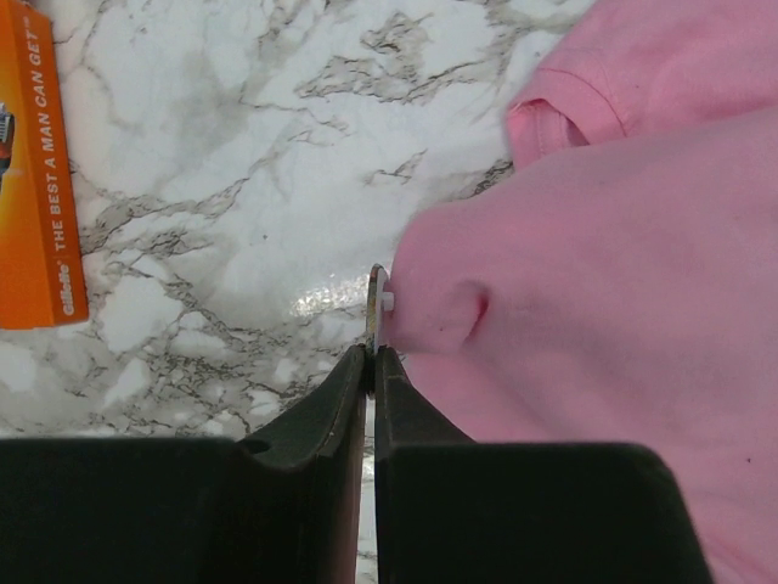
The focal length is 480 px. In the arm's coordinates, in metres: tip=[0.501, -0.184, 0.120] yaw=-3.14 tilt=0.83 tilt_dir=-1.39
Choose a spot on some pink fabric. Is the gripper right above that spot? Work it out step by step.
Pink fabric: at (587, 301)
Going straight down, the gripper lands at: (416, 322)
Gap right in the picture ≈ 0.079 m
Gap up in the picture ≈ 0.014 m
Picture right, in the arm's axes = (cos(yaw), sin(yaw)) = (cos(-3.14), sin(-3.14)) = (-1.000, -0.002)
Picture up, in the arm's axes = (-sin(yaw), cos(yaw)) = (0.002, -1.000)
Move = gap right × picture right + gap up × picture up = 0.079 × (-1.000, -0.002) + 0.014 × (0.002, -1.000) = (-0.079, -0.014) m
Goal = tip + move = (0.501, -0.184) + (-0.079, -0.014) = (0.422, -0.198) m
Distance to move = √((-0.079)² + (-0.014)²) = 0.080 m
Lined up (within 0.02 m)? 0.080 ≥ 0.02, so no
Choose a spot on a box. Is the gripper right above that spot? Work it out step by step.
Box: at (41, 274)
Going straight down, the gripper lands at: (416, 322)
Gap right in the picture ≈ -0.206 m
Gap up in the picture ≈ 0.025 m
Picture right, in the arm's axes = (cos(yaw), sin(yaw)) = (cos(-3.14), sin(-3.14)) = (-1.000, -0.002)
Picture up, in the arm's axes = (-sin(yaw), cos(yaw)) = (0.002, -1.000)
Move = gap right × picture right + gap up × picture up = -0.206 × (-1.000, -0.002) + 0.025 × (0.002, -1.000) = (0.206, -0.025) m
Goal = tip + move = (0.501, -0.184) + (0.206, -0.025) = (0.707, -0.209) m
Distance to move = √(0.206² + (-0.025)²) = 0.208 m
Lined up (within 0.02 m)? 0.208 ≥ 0.02, so no
